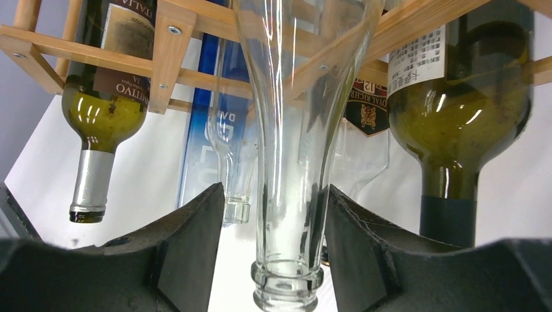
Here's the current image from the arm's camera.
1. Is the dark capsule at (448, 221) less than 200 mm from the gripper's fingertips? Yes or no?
yes
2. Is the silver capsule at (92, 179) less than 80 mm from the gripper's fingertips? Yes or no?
no
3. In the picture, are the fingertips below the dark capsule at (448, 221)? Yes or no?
no
